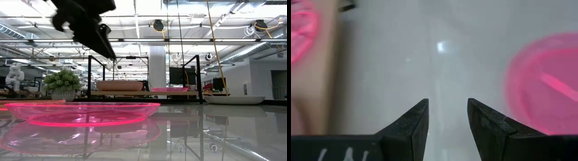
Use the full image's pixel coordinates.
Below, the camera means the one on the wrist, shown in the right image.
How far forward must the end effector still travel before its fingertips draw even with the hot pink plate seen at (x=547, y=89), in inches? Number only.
3.0
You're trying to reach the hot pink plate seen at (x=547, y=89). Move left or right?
right
